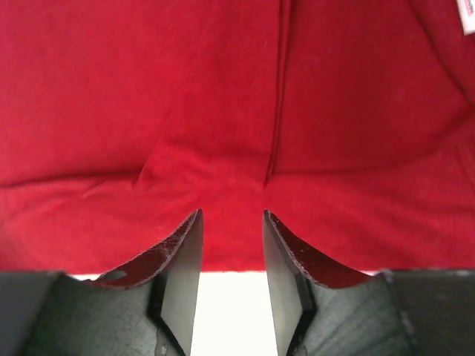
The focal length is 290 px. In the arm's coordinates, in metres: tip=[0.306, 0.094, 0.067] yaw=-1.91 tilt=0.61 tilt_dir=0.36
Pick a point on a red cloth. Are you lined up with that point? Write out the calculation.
Red cloth: at (323, 113)
Going straight down, the gripper lands at: (263, 183)
Offset right in the picture ≈ 0.033 m
Offset up in the picture ≈ 0.048 m
Picture right, in the arm's axes = (cos(yaw), sin(yaw)) = (cos(-1.91), sin(-1.91)) = (-0.333, -0.943)
Picture up, in the arm's axes = (-sin(yaw), cos(yaw)) = (0.943, -0.333)
Move = offset right * picture right + offset up * picture up = 0.033 * (-0.333, -0.943) + 0.048 * (0.943, -0.333) = (0.034, -0.047) m
Target = tip + move = (0.306, 0.094) + (0.034, -0.047) = (0.340, 0.047) m
Length of the move = sqrt(0.034^2 + (-0.047)^2) = 0.058 m
Lined up (within 0.02 m)? 0.058 >= 0.02, so no
